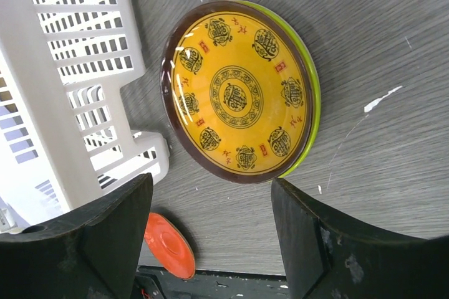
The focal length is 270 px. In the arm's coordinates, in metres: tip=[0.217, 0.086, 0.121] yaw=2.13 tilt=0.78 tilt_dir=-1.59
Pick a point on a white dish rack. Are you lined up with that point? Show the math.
White dish rack: pixel (45, 55)
Spot straight below the gripper: (285, 130)
Offset right in the picture ≈ -0.149 m
Offset up in the picture ≈ 0.053 m
Picture right, in the arm's axes = (cos(yaw), sin(yaw)) = (cos(2.13), sin(2.13)) = (-0.531, 0.848)
Picture up, in the arm's axes = (-sin(yaw), cos(yaw)) = (-0.848, -0.531)
Move = offset right × picture right + offset up × picture up = -0.149 × (-0.531, 0.848) + 0.053 × (-0.848, -0.531) = (0.034, -0.154) m
Target = tip + move = (0.217, 0.086) + (0.034, -0.154) = (0.251, -0.068) m
Distance to move = √(0.034² + (-0.154)²) = 0.158 m
Lined up (within 0.02 m)? 0.158 ≥ 0.02, so no
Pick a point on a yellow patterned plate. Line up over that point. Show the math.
Yellow patterned plate: pixel (236, 86)
Spot straight below the gripper: (285, 130)
Offset right in the picture ≈ -0.047 m
Offset up in the picture ≈ 0.026 m
Picture right, in the arm's axes = (cos(yaw), sin(yaw)) = (cos(2.13), sin(2.13)) = (-0.531, 0.848)
Picture up, in the arm's axes = (-sin(yaw), cos(yaw)) = (-0.848, -0.531)
Move = offset right × picture right + offset up × picture up = -0.047 × (-0.531, 0.848) + 0.026 × (-0.848, -0.531) = (0.003, -0.054) m
Target = tip + move = (0.217, 0.086) + (0.003, -0.054) = (0.220, 0.032) m
Distance to move = √(0.003² + (-0.054)²) = 0.054 m
Lined up already (within 0.02 m)? 0.054 ≥ 0.02, so no
